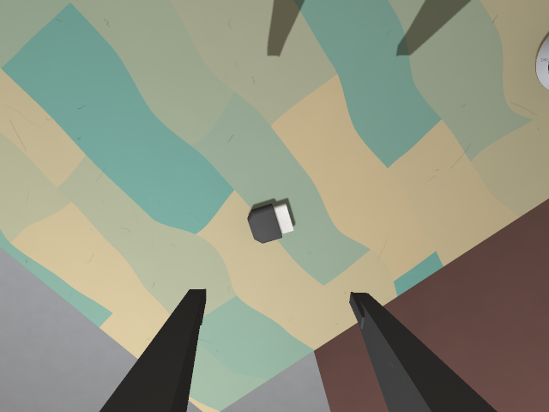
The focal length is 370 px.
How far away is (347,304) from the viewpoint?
1.262ft

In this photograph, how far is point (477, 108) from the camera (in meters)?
0.33

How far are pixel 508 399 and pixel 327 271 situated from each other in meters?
0.45

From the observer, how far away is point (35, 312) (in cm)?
133.3

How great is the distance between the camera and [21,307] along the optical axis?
1.32 metres

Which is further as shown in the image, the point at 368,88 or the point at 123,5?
the point at 368,88

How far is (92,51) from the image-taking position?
0.28 metres

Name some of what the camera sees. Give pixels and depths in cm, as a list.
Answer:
- plug (269, 222): 33.1 cm

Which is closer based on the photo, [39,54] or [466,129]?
[39,54]

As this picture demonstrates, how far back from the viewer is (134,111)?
0.967ft

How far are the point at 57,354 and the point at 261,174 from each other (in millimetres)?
1502

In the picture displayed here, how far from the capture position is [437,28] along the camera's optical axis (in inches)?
11.74

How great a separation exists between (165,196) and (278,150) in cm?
10.6

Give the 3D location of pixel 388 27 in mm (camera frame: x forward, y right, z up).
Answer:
(294, 86, 136)

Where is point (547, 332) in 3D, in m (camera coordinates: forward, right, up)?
(0.639, 0.439, -0.204)

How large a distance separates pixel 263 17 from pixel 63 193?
0.22 metres

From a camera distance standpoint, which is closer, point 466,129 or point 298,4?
point 298,4

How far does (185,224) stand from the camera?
335mm
